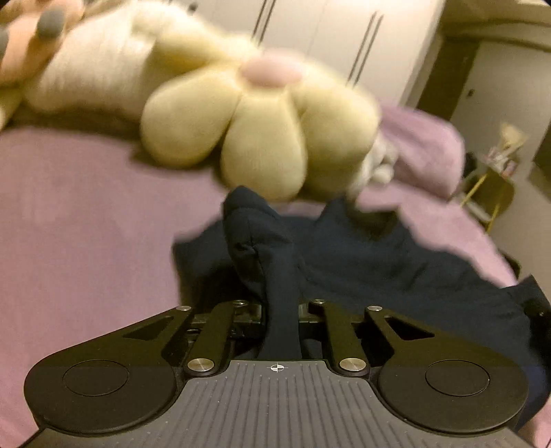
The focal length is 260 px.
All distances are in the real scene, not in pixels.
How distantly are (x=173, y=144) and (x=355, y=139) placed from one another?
31.8cm

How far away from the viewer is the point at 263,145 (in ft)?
1.344

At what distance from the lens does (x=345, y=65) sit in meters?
1.619

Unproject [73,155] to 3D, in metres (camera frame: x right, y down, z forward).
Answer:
(-0.409, -0.150, 0.386)

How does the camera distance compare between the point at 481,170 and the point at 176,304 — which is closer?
the point at 176,304

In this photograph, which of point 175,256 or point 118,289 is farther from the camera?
point 175,256

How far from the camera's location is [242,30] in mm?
1462

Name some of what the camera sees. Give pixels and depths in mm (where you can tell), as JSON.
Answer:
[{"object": "dark blue garment", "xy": [362, 255]}, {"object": "yellow flower plush", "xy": [261, 138], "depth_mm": 408}]

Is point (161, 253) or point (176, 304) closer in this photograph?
point (176, 304)

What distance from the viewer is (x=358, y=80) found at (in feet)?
5.530

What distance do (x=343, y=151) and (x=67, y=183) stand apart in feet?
1.571

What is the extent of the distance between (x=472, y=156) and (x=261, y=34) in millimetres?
2226

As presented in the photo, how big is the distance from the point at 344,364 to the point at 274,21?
2065mm

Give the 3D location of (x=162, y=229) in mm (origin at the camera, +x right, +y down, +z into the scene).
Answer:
(-150, -1, 319)

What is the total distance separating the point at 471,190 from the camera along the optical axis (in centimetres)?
163.8

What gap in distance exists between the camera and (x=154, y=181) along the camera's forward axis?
1.304ft

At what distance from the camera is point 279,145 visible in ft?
1.359

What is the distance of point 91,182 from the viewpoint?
343 millimetres
